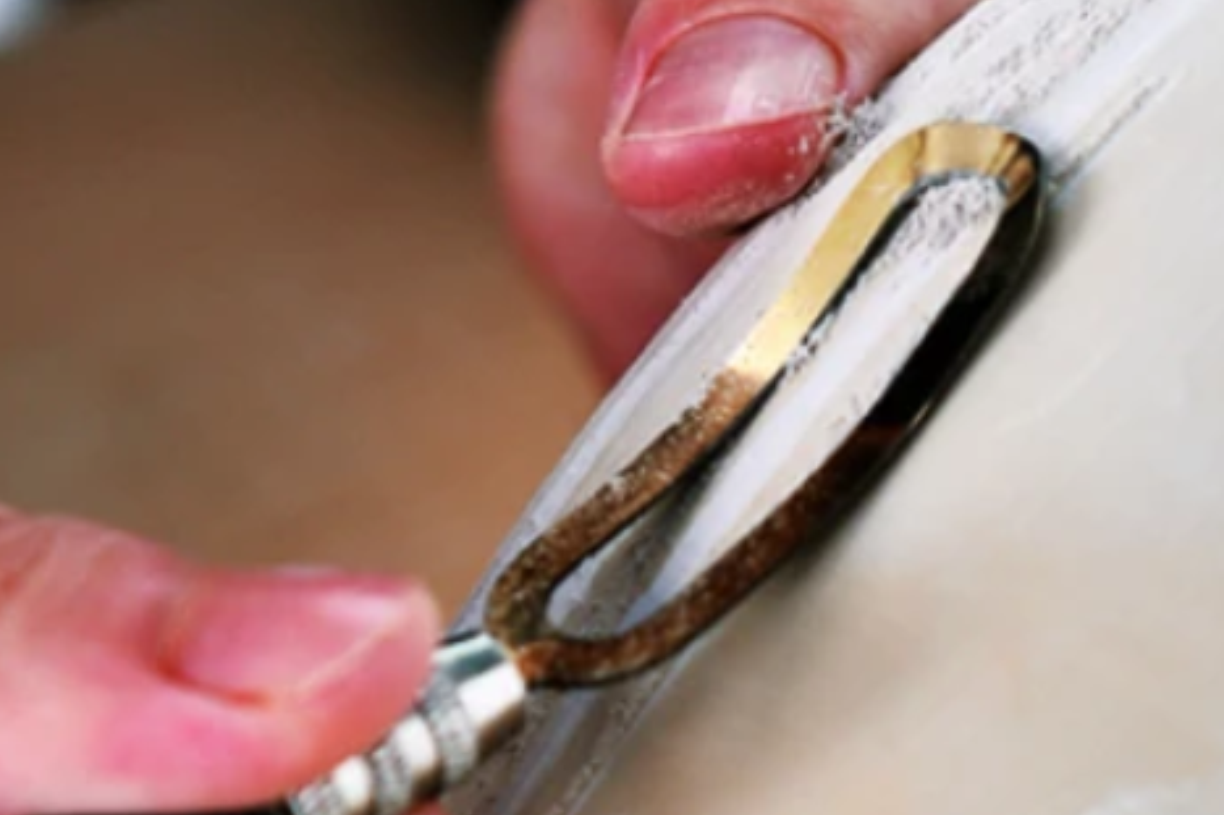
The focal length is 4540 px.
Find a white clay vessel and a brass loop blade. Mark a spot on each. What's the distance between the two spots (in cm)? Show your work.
White clay vessel: pixel (1191, 703), depth ~ 29.6 cm
Brass loop blade: pixel (750, 394), depth ~ 31.1 cm
Difference across the image ~ 3.6 cm
Depth difference = 31.1 - 29.6 = 1.5 cm
Distance = sqrt(difference across the image**2 + depth difference**2) = sqrt(3.6**2 + 1.5**2) = 3.9 cm
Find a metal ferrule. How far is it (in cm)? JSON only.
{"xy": [418, 748], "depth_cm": 30.0}
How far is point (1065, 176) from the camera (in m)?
0.306
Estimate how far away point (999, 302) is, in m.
0.304
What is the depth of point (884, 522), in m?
0.304
